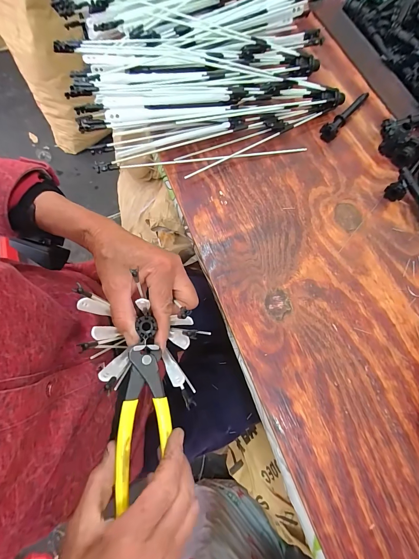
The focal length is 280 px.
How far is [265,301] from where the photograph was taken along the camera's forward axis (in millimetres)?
305

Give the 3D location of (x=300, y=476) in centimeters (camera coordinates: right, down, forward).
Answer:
(8.5, 18.5, 25.9)

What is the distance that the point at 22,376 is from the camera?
0.688 ft

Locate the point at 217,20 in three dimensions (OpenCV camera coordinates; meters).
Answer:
(0.011, -0.343, 0.365)

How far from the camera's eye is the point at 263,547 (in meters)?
0.671

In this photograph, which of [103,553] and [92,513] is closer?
[103,553]

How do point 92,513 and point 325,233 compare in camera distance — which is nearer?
point 92,513

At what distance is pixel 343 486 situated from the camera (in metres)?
0.254

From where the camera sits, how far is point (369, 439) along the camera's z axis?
0.861 ft

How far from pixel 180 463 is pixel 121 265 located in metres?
0.190

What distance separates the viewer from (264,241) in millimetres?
325

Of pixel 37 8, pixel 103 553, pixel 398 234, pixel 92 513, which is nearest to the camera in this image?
pixel 103 553

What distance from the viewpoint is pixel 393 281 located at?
1.003ft

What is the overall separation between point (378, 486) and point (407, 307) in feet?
0.574

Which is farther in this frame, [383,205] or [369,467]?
[383,205]

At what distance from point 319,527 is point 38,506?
0.248 m

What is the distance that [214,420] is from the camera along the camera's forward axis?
0.467 meters

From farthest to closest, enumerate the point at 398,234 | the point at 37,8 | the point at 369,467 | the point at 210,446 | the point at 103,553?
the point at 37,8, the point at 210,446, the point at 398,234, the point at 369,467, the point at 103,553

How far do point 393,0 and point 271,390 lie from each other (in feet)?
1.875

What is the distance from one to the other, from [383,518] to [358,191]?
1.101ft

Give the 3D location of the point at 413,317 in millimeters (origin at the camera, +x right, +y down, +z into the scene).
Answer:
(217, 40, 294)

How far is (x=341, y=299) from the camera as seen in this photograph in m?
0.302

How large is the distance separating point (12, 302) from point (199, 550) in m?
0.610
